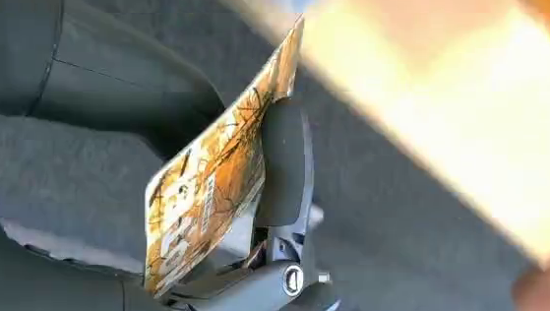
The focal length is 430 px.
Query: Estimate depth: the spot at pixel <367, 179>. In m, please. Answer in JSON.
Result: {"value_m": 1.50}
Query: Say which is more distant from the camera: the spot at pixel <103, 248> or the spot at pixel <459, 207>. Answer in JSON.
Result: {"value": "spot at pixel <459, 207>"}
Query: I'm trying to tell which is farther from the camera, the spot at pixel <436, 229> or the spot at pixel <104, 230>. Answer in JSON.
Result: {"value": "spot at pixel <436, 229>"}
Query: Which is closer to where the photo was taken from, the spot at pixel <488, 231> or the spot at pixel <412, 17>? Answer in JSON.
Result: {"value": "spot at pixel <412, 17>"}
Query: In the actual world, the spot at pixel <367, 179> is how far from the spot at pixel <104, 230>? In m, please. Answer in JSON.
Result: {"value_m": 0.92}
